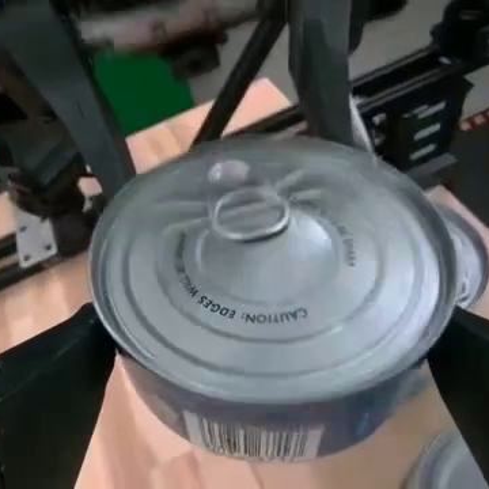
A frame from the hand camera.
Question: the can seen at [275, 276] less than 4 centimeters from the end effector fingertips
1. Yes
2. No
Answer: 1

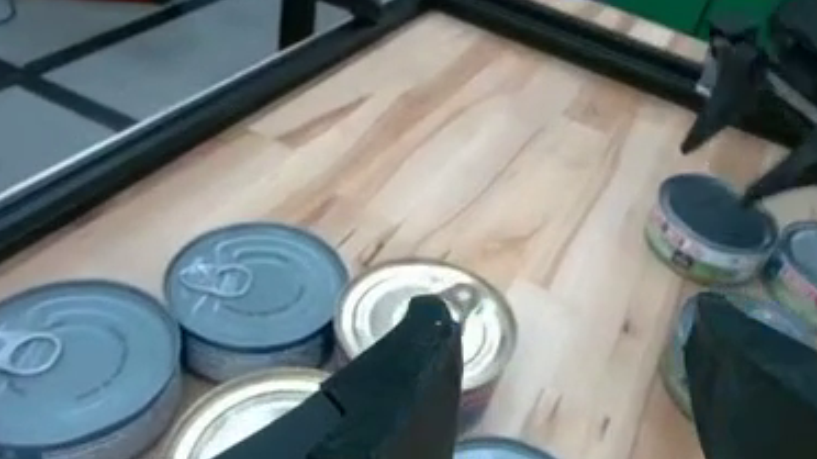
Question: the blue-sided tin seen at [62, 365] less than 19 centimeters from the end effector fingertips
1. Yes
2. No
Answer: 2

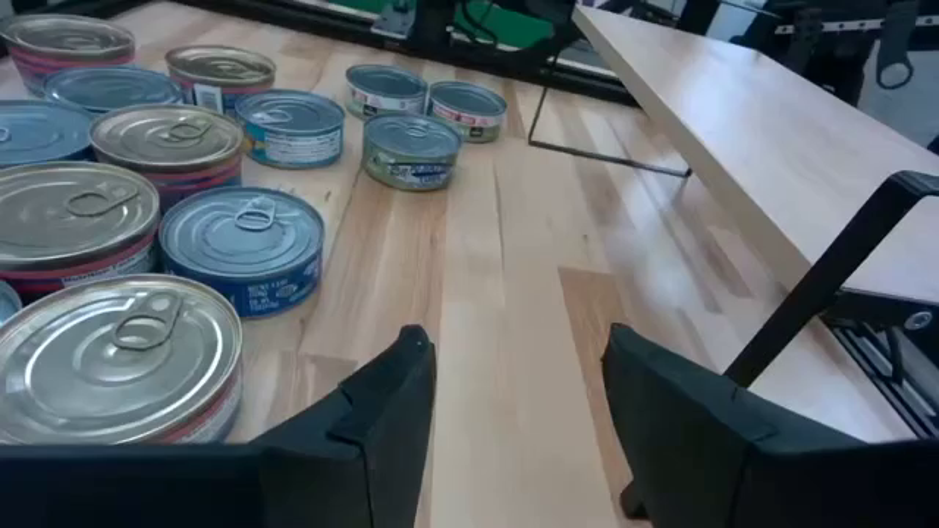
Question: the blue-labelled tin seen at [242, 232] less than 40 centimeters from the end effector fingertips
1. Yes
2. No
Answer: 1

